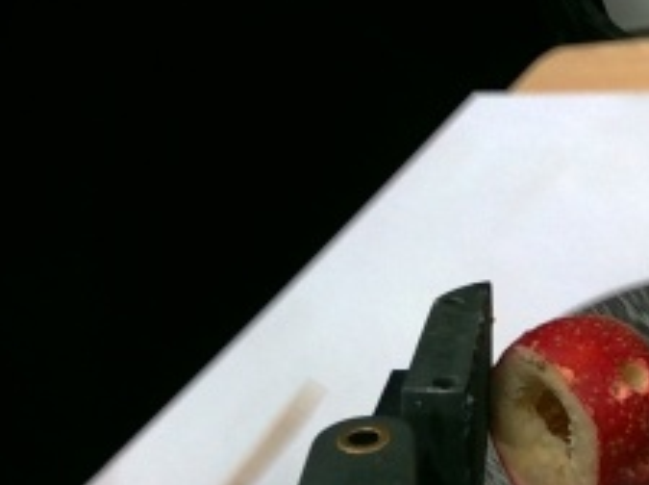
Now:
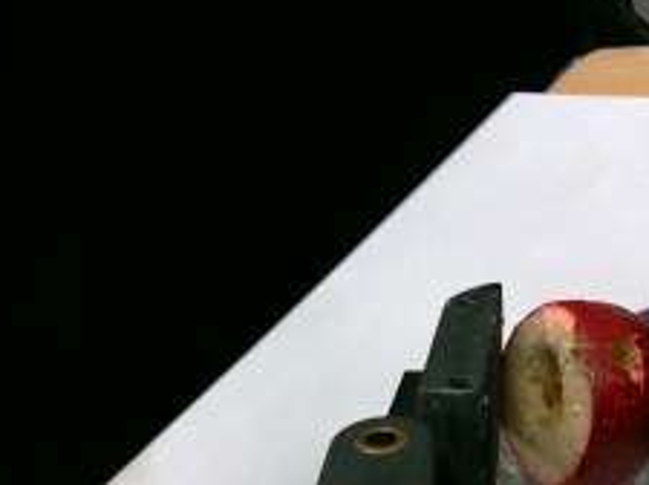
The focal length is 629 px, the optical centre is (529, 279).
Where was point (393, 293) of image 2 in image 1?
[358, 295]
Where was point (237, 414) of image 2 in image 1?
[204, 423]
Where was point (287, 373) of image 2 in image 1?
[253, 380]
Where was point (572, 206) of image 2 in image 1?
[532, 202]
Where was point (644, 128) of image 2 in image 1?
[602, 123]
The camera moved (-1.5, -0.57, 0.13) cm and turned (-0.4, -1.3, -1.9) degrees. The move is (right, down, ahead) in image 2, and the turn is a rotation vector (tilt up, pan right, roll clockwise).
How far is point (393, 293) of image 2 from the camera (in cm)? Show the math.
In image 1: (358, 295)
Lens distortion: small
Without the rotation = (358, 295) rotated by (0.4, 1.3, 1.9) degrees = (373, 285)
Shift in x = 373 − 393 = -20 px
Pixels from centre = 373 − 529 = -156 px
Depth = (focal length × move right − pixels from centre × move ahead) / shift = (629 × (-1.5) − (-156) × 0.13) / (-20) = (-943.5 − (-20.28)) / (-20) = -923.22 / (-20) = 46.2 cm
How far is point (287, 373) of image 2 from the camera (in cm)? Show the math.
In image 1: (253, 380)
Lens distortion: small
Without the rotation = (253, 380) rotated by (0.4, 1.3, 1.9) degrees = (267, 366)
Shift in x = 267 − 287 = -20 px
Pixels from centre = 267 − 529 = -262 px
Depth = (focal length × move right − pixels from centre × move ahead) / shift = (629 × (-1.5) − (-262) × 0.13) / (-20) = (-943.5 − (-34.06)) / (-20) = -909.44 / (-20) = 45.5 cm
